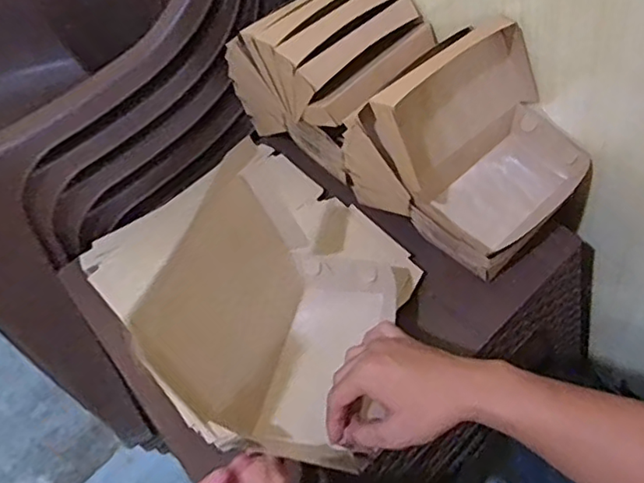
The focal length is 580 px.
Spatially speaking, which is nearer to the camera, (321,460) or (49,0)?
(321,460)

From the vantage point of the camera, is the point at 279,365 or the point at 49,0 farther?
the point at 49,0

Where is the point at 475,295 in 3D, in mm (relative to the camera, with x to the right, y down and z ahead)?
(171, 58, 624)

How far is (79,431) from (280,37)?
1.021 metres

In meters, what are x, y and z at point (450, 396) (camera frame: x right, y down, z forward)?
(0.103, 0.119, 0.455)

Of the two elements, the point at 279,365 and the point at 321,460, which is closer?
the point at 321,460

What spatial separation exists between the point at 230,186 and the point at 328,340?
177mm

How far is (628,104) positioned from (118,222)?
2.162 ft

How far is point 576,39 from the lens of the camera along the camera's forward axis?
52.2 cm

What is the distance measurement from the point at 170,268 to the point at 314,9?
361 millimetres

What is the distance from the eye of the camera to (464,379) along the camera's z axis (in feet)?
1.499

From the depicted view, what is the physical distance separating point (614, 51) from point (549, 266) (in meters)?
0.242

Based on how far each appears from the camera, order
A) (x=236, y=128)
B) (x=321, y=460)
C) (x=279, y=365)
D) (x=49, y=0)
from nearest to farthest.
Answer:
1. (x=321, y=460)
2. (x=279, y=365)
3. (x=236, y=128)
4. (x=49, y=0)

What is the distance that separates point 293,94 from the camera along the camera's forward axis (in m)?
0.697

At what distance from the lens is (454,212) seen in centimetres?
64.1

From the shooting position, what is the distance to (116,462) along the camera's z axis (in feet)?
4.330

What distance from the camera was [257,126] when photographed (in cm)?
85.9

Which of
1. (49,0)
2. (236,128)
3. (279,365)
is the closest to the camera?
(279,365)

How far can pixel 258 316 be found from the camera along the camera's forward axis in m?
0.581

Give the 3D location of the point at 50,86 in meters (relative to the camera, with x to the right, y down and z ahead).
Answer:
(-0.478, -0.293, 1.179)

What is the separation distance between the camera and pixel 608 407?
418 millimetres

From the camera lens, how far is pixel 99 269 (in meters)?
0.765
